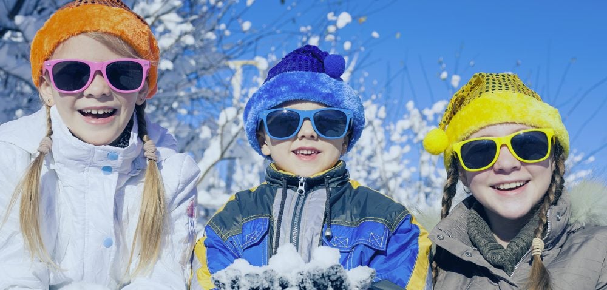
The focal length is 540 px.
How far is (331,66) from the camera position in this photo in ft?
8.29

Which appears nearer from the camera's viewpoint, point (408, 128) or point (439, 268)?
point (439, 268)

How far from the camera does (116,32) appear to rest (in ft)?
7.61

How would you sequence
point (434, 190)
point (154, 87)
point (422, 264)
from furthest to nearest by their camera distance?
point (434, 190), point (154, 87), point (422, 264)

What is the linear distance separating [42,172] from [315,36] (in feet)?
14.3

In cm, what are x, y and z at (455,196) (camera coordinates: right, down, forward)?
(80, 27, 286)

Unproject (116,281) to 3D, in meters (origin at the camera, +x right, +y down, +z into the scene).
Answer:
(-0.81, 0.59, 2.35)

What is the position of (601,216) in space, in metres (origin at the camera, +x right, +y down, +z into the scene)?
(1.31, 0.31, 2.37)

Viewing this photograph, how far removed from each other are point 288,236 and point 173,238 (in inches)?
21.6

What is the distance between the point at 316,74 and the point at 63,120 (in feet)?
3.71

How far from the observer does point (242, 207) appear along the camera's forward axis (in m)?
2.43

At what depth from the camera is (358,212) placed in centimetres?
235

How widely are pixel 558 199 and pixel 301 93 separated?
1224 mm

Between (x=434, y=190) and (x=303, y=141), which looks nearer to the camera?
(x=303, y=141)

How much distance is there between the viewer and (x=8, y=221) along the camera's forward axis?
7.21ft

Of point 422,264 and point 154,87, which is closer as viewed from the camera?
point 422,264

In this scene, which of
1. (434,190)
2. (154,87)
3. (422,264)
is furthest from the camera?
(434,190)

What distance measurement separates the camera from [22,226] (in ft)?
7.02

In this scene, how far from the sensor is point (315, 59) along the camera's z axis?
2.63 meters

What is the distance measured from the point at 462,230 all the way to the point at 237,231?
1.01m

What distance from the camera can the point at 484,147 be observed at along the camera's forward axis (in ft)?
7.61

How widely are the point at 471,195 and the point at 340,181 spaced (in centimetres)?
70

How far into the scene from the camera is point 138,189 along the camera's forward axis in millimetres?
2445
